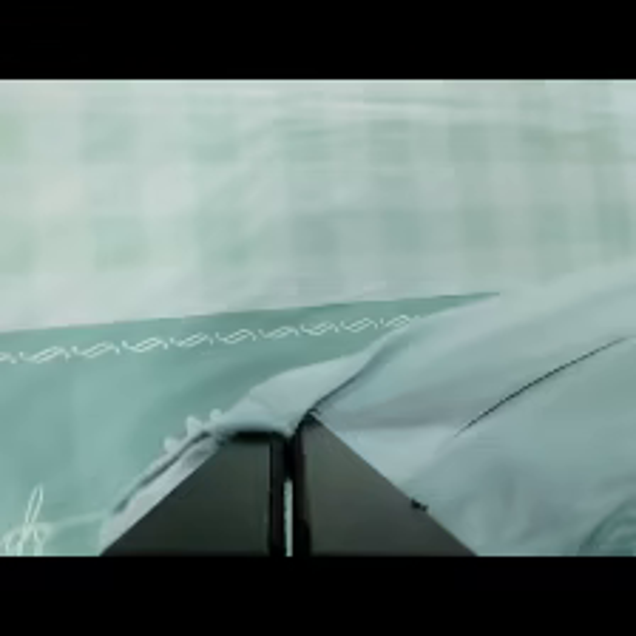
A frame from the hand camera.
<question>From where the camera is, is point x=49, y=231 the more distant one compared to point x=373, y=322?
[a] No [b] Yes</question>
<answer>[a]</answer>
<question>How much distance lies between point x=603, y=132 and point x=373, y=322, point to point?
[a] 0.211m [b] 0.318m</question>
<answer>[b]</answer>
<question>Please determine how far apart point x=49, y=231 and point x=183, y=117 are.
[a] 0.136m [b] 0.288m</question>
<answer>[a]</answer>
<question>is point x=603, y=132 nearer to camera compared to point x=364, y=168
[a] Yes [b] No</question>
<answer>[b]</answer>
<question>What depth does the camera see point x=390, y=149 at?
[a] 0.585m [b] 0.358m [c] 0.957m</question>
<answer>[a]</answer>
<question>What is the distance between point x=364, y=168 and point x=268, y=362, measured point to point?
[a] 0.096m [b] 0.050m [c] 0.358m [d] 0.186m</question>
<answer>[d]</answer>
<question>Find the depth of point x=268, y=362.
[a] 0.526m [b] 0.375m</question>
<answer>[a]</answer>
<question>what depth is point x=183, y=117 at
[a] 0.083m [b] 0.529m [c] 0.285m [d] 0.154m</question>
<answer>[b]</answer>
